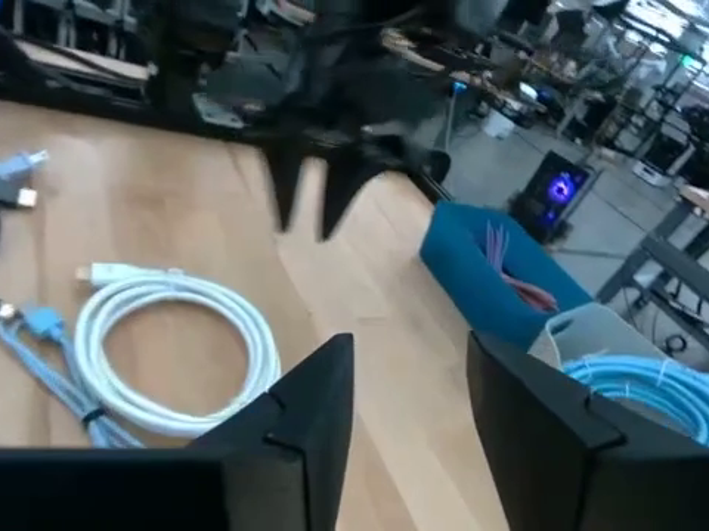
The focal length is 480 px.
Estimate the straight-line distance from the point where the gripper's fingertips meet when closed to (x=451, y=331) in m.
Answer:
0.381

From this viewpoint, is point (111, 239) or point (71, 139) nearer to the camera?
point (111, 239)

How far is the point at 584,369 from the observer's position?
43.3cm

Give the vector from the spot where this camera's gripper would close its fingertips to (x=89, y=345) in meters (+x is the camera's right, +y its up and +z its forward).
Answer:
(-0.170, -0.029, 0.177)

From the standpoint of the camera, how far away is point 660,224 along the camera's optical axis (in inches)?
100.10

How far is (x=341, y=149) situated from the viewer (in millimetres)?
374

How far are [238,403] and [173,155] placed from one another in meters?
0.334

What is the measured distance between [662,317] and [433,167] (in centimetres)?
269.4

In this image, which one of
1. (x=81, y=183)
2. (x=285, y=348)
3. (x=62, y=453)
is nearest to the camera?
(x=62, y=453)

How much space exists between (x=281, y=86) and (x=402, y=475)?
270 millimetres

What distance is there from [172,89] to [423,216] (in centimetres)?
35.7

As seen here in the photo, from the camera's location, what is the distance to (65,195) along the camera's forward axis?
0.404 metres

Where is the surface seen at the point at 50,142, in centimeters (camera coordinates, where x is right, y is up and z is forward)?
(-28.8, 11.7, 45.6)

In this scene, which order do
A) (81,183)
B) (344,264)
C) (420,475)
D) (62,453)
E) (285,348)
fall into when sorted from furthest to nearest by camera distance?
(344,264) > (81,183) > (285,348) > (420,475) > (62,453)

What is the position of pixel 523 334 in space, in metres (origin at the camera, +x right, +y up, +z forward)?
(0.162, -0.066, 0.453)

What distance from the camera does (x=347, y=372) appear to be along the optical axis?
0.087 m

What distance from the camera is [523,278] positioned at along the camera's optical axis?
1.902 feet

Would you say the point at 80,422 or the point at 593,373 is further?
the point at 593,373

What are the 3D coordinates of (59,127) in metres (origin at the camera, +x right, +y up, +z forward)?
(-0.296, 0.139, 0.483)

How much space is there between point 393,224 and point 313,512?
21.97 inches

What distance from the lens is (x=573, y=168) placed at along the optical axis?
98.63 inches

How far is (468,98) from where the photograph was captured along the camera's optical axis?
10.397 feet

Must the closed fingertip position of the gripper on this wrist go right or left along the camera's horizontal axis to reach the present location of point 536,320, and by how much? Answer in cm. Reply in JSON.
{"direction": "right", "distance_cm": 15.8}

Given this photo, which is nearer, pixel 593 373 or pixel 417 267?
pixel 593 373

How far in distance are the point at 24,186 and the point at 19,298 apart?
0.436 feet

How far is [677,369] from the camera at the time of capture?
0.419 metres

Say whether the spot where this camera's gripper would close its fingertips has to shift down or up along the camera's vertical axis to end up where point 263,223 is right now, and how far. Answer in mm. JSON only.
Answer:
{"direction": "up", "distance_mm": 62}
